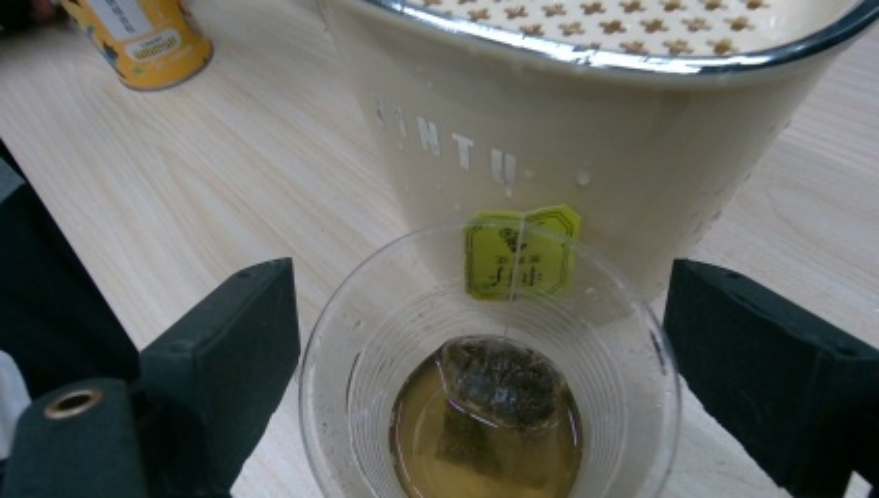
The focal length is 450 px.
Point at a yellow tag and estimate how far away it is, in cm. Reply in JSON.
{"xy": [521, 262], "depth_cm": 11.2}
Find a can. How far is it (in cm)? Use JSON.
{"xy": [144, 34], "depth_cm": 27.8}
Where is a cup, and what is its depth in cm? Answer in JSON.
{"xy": [415, 299], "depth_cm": 12.0}
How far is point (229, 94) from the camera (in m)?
0.297
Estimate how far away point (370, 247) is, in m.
0.217
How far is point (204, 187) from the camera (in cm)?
24.9
